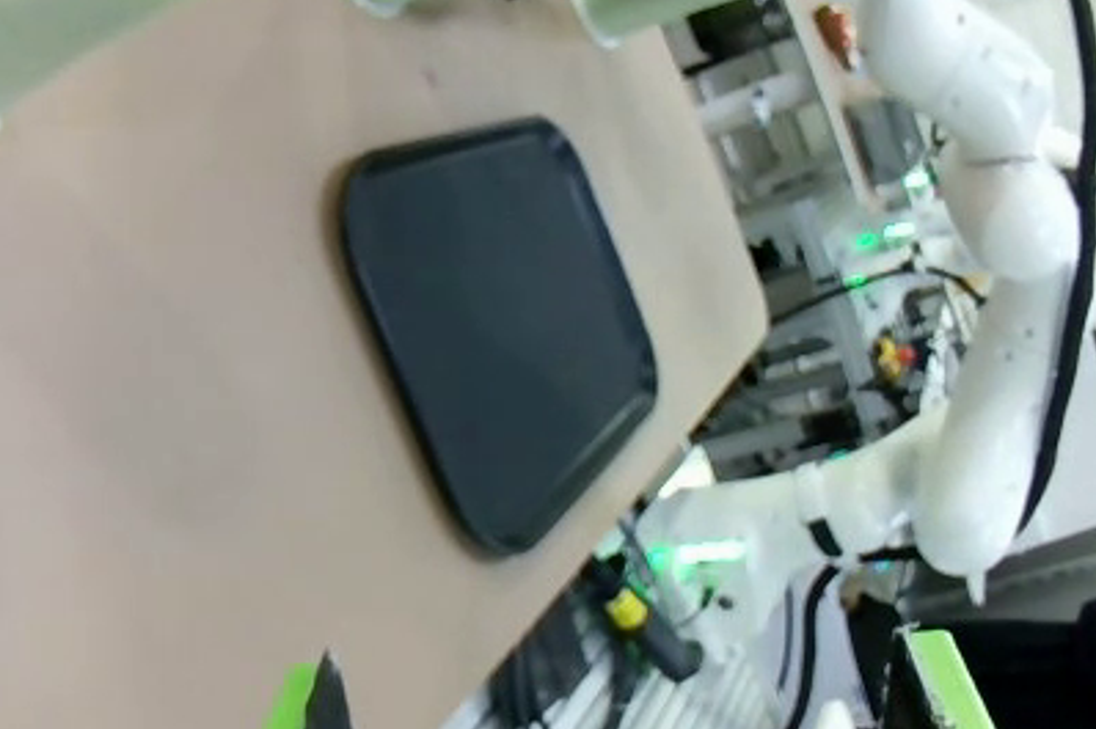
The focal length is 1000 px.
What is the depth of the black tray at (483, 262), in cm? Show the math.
True size: about 26.4 cm
Opposite edges: (434, 140), (576, 496)
Size in the image = sqrt((576 - 434)^2 + (496 - 140)^2) = 383 px
Distance from the camera = focal length * true size / size in the image = 1000 * 26.4 / 383 = 68.9 cm
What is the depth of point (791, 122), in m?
2.78
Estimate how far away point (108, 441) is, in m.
0.39
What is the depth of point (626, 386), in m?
0.82
